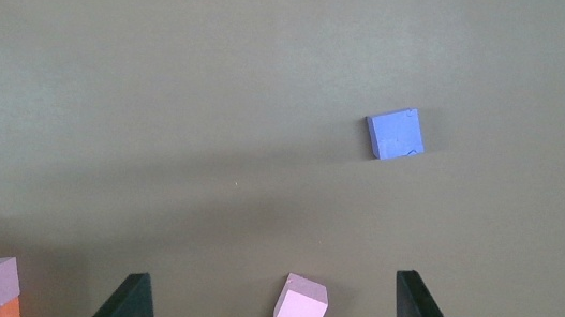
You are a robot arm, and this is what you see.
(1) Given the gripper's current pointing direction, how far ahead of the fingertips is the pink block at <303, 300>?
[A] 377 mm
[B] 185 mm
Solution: [A] 377 mm
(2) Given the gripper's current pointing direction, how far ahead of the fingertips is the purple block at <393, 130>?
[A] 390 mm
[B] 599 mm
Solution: [A] 390 mm
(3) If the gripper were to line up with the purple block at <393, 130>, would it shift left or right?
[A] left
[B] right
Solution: [B] right
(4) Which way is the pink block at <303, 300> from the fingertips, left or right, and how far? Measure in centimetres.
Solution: right: 1.6 cm
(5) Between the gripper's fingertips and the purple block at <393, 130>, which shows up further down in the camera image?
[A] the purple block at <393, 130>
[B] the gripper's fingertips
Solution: [B] the gripper's fingertips
